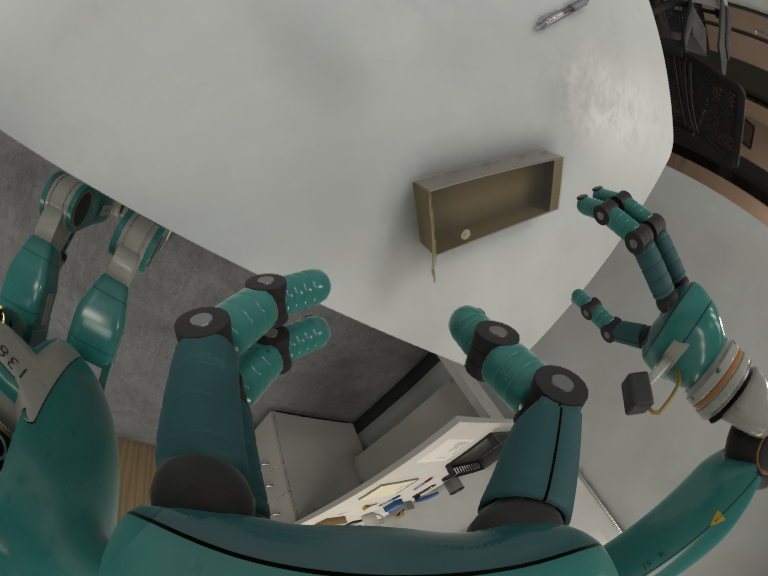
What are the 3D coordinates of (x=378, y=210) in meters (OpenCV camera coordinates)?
(-0.005, -0.072, 0.264)

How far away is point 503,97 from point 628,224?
0.18 m

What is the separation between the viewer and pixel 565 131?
287 mm

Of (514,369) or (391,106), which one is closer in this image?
(514,369)

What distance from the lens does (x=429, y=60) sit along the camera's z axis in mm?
194

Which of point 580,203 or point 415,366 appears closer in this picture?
point 580,203

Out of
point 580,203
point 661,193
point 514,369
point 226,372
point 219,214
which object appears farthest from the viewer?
point 661,193

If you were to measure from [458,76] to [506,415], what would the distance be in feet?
4.82

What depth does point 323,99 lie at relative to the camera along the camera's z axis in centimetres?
18.8

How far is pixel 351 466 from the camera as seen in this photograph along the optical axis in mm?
1547

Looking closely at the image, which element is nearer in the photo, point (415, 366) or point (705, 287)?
point (705, 287)

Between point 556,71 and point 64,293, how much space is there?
64.08 inches

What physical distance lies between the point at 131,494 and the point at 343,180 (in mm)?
2163

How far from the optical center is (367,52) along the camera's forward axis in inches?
6.91

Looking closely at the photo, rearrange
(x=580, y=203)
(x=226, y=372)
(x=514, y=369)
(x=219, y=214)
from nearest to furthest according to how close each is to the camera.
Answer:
(x=226, y=372) < (x=514, y=369) < (x=580, y=203) < (x=219, y=214)

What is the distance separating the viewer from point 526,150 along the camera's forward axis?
0.28 meters

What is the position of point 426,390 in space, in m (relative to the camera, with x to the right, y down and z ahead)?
(0.259, 0.624, 1.679)

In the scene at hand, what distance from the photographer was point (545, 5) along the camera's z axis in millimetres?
175

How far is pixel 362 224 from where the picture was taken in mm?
266

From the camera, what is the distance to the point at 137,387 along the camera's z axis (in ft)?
3.52

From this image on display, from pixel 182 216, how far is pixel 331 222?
133mm

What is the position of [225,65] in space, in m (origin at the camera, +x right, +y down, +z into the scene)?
(-0.114, -0.160, 0.143)

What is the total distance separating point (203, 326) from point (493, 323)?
0.10 meters
